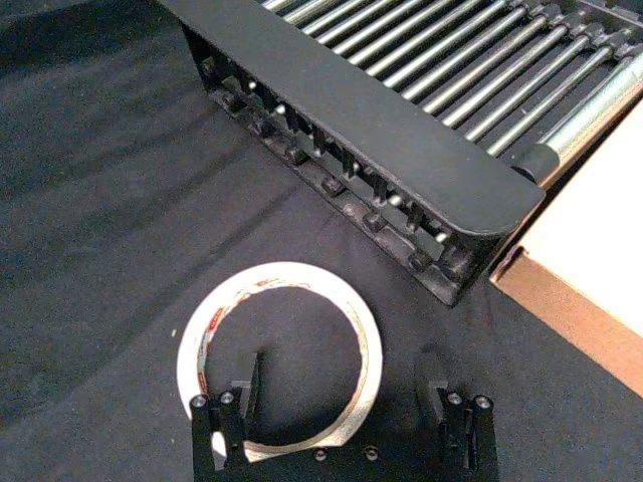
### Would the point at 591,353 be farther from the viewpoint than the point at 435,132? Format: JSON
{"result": true}

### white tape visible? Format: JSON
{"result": true}

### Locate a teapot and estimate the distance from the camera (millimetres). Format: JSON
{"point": null, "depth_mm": null}

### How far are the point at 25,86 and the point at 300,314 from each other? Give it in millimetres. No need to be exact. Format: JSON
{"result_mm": 285}

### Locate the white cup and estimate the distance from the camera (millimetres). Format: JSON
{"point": null, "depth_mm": null}

